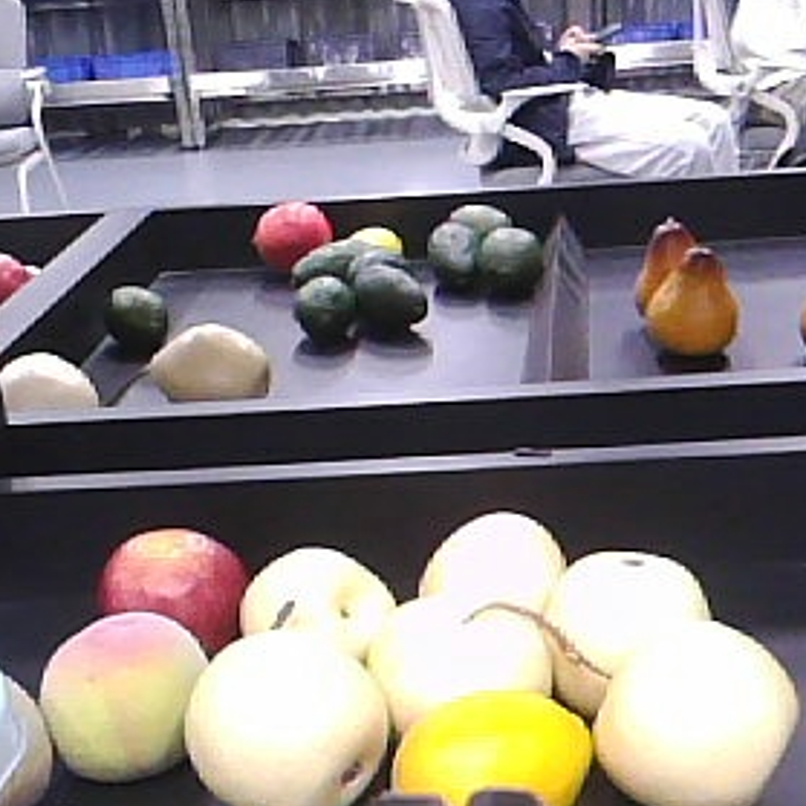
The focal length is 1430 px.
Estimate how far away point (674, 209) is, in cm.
153.5
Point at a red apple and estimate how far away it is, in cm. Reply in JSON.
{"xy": [177, 573], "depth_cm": 71.6}
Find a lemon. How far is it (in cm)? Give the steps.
Location: (472, 743)
Edges: (394, 790), (586, 737)
Apparent span = sqrt((586 - 394)^2 + (790 - 737)^2) = 199 px
Physical span ≈ 8.2 cm
Distance = focal length * physical span / apparent span = 1430 * 8.2 / 199 = 58.9 cm
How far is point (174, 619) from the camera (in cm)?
70.9
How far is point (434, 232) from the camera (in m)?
1.45
